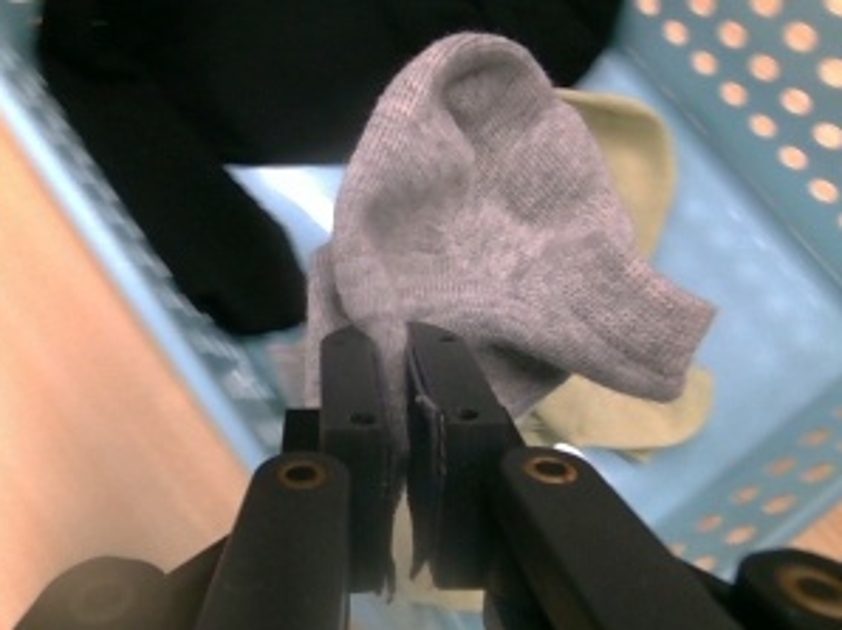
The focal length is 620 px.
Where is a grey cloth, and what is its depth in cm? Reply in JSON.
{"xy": [481, 244], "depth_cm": 14.6}
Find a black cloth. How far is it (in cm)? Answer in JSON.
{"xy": [199, 86], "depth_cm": 23.9}
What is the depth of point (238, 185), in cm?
22.8
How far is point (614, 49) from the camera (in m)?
0.236
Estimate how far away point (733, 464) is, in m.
0.214
